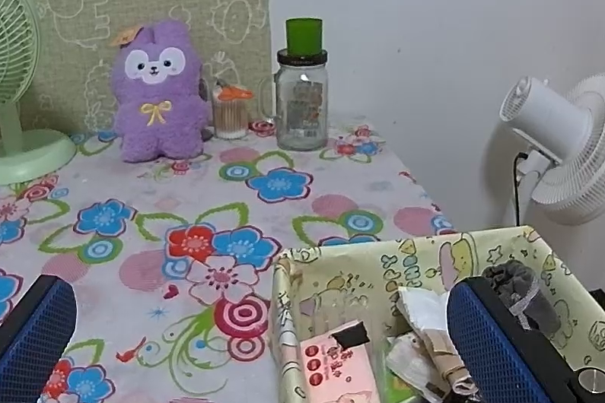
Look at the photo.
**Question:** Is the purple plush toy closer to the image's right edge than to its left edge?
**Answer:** No

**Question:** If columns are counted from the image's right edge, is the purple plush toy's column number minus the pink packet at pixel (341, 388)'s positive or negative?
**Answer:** Positive

